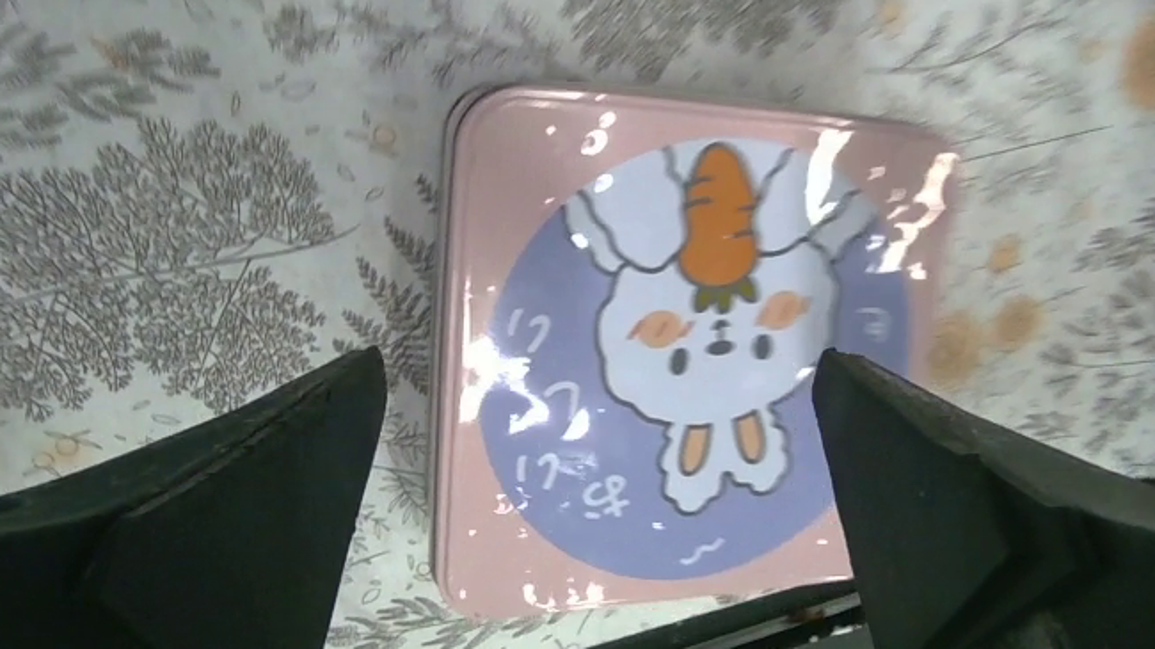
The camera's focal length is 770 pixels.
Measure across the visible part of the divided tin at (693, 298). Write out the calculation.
Real size ≈ 18.0 cm
Edges: (677, 596), (704, 102)
Size in pixels = √((704 − 677)² + (596 − 102)²) = 495 px
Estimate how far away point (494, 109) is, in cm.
22.3
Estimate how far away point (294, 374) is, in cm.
28.5
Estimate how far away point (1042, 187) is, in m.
0.364
